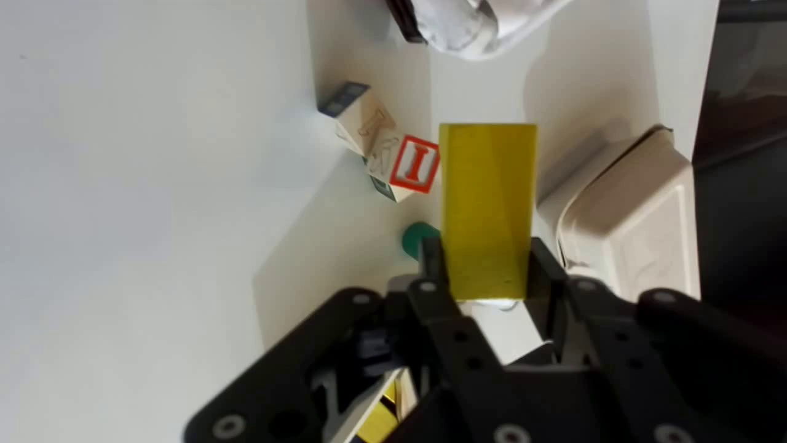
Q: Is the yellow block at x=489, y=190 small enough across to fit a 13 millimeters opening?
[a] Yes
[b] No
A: b
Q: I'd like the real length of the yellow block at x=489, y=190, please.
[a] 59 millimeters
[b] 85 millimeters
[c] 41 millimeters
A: a
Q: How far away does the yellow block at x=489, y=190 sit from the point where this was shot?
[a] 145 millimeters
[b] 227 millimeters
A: a
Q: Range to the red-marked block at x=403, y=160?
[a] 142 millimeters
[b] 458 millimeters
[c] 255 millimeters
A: c
